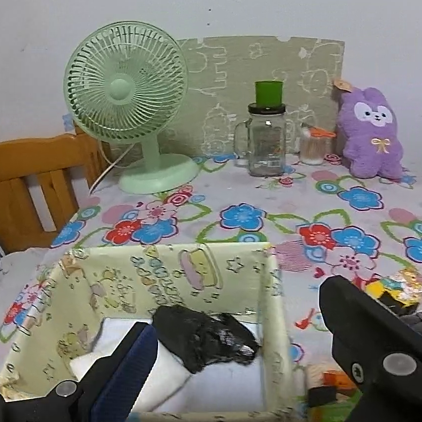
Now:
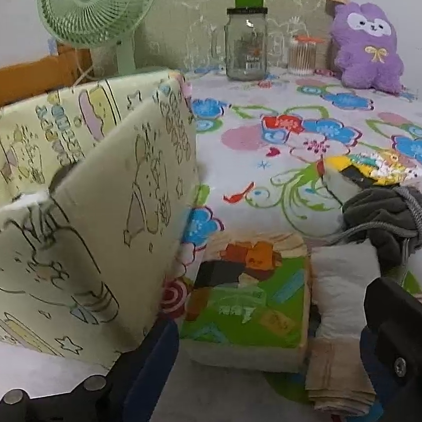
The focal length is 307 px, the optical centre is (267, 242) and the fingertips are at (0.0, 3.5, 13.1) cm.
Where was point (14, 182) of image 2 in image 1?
[100, 309]
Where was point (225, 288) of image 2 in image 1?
[331, 405]
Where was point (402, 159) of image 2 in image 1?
[419, 277]
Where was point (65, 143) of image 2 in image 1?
[162, 288]
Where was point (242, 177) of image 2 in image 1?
[302, 301]
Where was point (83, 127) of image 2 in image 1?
[183, 279]
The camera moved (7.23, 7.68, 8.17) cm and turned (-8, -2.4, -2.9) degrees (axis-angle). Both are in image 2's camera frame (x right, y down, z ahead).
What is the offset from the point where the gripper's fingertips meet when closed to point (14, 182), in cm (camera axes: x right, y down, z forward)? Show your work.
Same point in image 1: (100, 309)
Lens distortion: too large to triangulate
Depth ≈ 20.9 cm
Right of the camera ≈ -23.5 cm
Down from the camera ≈ -5.6 cm
Offset = (right, down, depth) - fingertips = (-23.5, -5.6, 20.9) - (0.0, 3.5, 13.1) = (-23.5, -9.1, 7.8) cm
Would closing now pinch that exact spot? no
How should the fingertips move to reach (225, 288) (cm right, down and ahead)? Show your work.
Same point in image 1: (331, 405)
Lens distortion: too large to triangulate
Depth ≈ 14.2 cm
Right of the camera = (x - centre x) * depth / focal length = (225 - 267) * 14.2 / 307 = -1.9 cm
Down from the camera = (y - centre y) * depth / focal length = (288 - 242) * 14.2 / 307 = 2.1 cm
Offset = (right, down, depth) - fingertips = (-1.9, 2.1, 14.2) - (0.0, 3.5, 13.1) = (-1.9, -1.4, 1.1) cm
Would closing now pinch that exact spot? maybe
